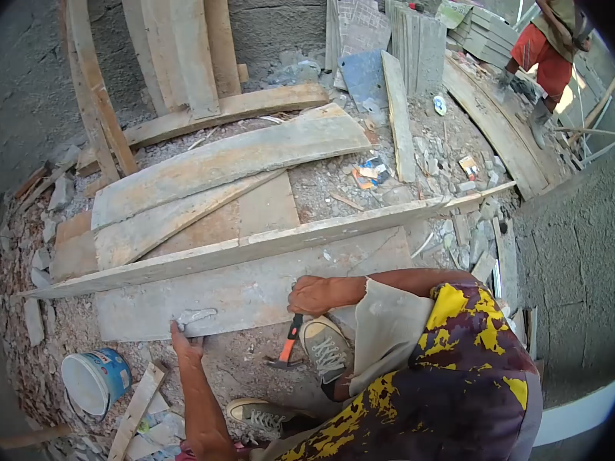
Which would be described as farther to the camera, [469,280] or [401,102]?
[401,102]

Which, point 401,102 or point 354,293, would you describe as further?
point 401,102

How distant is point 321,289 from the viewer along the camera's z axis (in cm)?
43.1

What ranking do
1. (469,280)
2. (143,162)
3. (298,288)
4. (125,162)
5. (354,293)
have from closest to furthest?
(469,280) → (354,293) → (298,288) → (125,162) → (143,162)

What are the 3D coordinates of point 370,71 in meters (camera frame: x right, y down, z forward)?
(0.261, -0.628, 0.763)

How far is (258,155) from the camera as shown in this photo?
621mm

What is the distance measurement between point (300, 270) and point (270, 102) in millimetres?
582

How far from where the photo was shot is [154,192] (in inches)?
23.09

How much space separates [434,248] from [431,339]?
1.712 ft

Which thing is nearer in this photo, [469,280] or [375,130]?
[469,280]

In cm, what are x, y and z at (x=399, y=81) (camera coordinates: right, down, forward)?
(37.3, -58.6, 74.5)

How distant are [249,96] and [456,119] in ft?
3.079

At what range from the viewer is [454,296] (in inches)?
10.31

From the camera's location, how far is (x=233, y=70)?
2.206ft

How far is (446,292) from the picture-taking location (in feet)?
0.875

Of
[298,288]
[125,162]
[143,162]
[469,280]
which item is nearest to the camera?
[469,280]

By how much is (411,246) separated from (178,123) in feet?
2.942

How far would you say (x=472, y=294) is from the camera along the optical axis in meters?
0.264

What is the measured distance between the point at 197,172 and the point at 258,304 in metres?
0.399

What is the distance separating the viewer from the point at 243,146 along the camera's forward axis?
641mm

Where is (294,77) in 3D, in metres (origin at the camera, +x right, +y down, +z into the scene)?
(-0.046, -0.657, 0.860)

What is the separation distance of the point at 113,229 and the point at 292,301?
59.7 cm

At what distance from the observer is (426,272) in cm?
34.5
